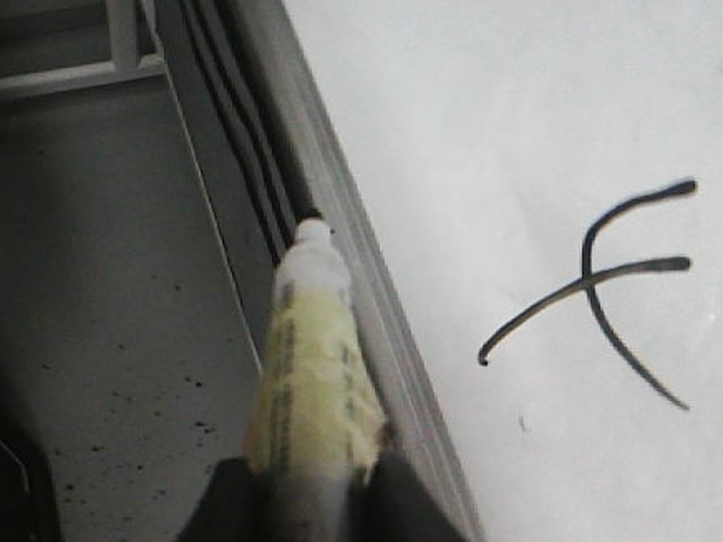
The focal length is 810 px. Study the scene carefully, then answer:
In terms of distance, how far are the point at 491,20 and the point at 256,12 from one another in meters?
0.104

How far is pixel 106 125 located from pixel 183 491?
551 mm

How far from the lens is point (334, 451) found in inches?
4.43

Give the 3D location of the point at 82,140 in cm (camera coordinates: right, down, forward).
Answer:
(-41.2, -19.3, 118.5)

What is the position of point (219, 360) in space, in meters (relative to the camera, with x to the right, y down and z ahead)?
(-0.198, 0.125, 1.117)

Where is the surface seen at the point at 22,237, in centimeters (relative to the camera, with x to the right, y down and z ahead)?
(-47.3, -4.6, 111.5)

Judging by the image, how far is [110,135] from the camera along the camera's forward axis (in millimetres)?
1199

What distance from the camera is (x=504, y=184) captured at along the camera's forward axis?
0.269 meters

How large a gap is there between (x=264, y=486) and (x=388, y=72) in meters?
0.216

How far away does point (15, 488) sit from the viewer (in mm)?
880

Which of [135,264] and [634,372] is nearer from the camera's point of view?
[634,372]

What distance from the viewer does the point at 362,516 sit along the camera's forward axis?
0.338ft

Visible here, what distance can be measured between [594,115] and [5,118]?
1.106m

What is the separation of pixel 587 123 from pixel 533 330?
66mm

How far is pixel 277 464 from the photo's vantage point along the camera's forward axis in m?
0.111

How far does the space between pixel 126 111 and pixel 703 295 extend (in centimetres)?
110.9

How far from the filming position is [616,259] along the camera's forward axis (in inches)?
9.75

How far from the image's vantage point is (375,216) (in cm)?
29.8

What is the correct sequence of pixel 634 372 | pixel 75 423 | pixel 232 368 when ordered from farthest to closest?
1. pixel 232 368
2. pixel 75 423
3. pixel 634 372

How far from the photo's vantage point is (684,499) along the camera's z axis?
233 millimetres

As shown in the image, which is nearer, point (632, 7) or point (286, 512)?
point (286, 512)

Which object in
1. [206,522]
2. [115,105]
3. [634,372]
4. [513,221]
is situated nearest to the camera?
[206,522]

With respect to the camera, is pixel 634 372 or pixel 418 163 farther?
pixel 418 163
